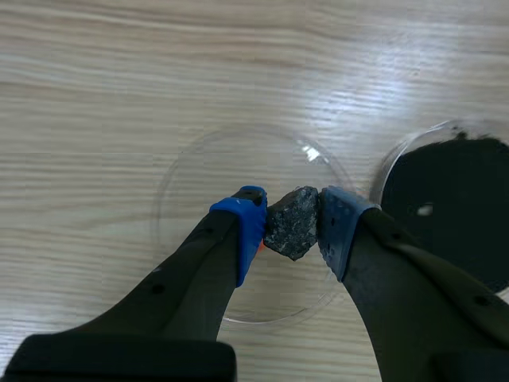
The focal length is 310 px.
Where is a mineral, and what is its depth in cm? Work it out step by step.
Pixel: (292, 225)
Endpoints: (289, 258), (292, 190)
Size in the image = sqrt((292 - 289)^2 + (258 - 190)^2) = 68 px
Actual size: about 3.1 cm
Distance from the camera = focal length * actual size / size in the image = 310 * 3.1 / 68 = 14.1 cm
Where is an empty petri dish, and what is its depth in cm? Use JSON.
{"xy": [192, 170], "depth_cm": 15.2}
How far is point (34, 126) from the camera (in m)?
0.147
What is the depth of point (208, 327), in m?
0.094
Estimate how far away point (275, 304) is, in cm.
15.3
